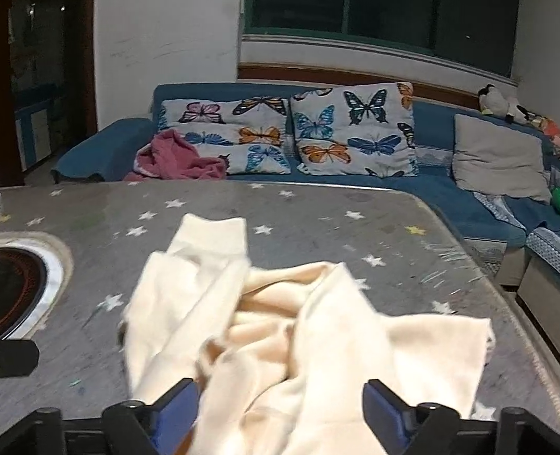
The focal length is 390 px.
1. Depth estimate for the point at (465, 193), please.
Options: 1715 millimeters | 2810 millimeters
1715 millimeters
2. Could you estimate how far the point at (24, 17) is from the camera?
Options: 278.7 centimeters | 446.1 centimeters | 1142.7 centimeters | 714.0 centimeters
278.7 centimeters
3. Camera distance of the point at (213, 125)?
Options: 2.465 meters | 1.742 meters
1.742 meters
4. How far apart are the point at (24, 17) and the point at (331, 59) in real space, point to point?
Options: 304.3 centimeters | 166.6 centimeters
304.3 centimeters
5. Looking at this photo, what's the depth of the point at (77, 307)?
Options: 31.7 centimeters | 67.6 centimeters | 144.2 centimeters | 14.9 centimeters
31.7 centimeters
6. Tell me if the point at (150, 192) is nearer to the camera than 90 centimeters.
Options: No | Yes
Yes
